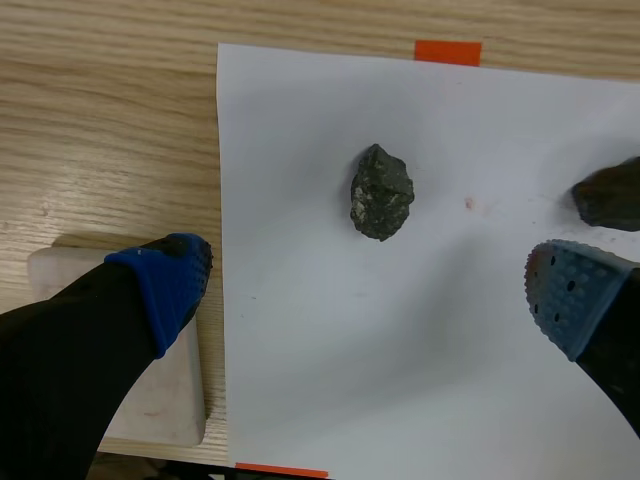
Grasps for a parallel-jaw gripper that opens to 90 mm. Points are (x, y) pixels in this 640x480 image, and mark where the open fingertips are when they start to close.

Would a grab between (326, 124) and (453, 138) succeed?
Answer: No

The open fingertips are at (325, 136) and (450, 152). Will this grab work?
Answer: No

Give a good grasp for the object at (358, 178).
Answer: [[321, 181], [440, 194]]

